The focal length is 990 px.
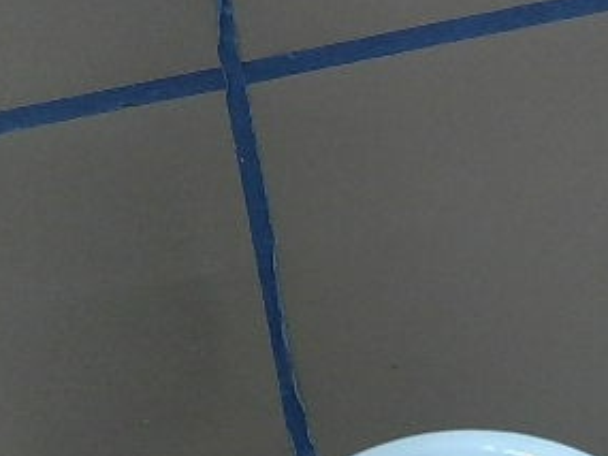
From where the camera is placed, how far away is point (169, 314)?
1.359ft

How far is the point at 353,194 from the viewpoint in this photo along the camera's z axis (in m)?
0.41

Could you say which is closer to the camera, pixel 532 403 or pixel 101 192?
pixel 532 403

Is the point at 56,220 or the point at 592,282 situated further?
the point at 56,220

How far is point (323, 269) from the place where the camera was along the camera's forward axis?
16.03 inches

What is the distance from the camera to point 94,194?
42.3 centimetres

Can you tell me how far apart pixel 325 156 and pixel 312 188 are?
1.4 centimetres

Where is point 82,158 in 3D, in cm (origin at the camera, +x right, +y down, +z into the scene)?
(-9.1, -2.9, 42.5)

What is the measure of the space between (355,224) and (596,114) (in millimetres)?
110

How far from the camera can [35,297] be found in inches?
16.58

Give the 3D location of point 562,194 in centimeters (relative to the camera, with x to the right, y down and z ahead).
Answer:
(10.5, -1.4, 39.7)

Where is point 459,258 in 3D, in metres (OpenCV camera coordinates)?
(0.063, 0.013, 0.400)

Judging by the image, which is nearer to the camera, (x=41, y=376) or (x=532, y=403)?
(x=532, y=403)

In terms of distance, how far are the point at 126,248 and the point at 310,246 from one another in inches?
2.98

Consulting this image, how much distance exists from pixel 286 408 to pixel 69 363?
0.298 feet

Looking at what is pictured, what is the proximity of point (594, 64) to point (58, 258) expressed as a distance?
0.23 m

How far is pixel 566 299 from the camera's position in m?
0.39

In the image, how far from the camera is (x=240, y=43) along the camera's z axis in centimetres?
42.3

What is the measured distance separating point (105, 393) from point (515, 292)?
0.562ft

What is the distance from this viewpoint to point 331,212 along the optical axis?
0.41 meters

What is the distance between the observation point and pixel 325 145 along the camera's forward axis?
41.3cm
